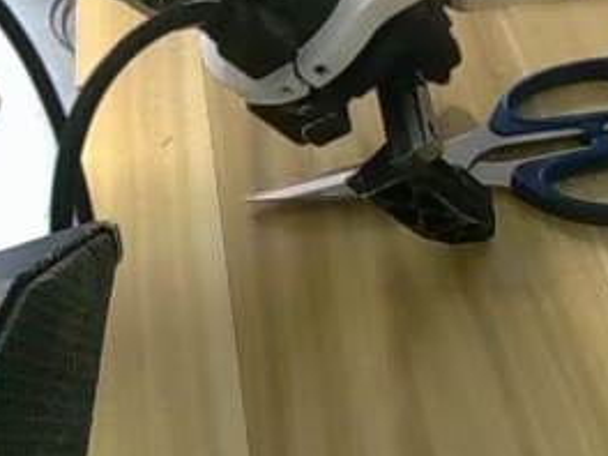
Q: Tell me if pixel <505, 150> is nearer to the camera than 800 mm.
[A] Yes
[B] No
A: A
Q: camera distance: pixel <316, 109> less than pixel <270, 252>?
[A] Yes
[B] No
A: A
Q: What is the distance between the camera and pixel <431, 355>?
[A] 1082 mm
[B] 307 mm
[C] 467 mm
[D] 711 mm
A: B
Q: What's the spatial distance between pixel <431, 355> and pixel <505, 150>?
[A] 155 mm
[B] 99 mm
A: B
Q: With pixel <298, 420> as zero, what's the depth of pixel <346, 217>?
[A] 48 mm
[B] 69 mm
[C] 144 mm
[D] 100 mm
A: A
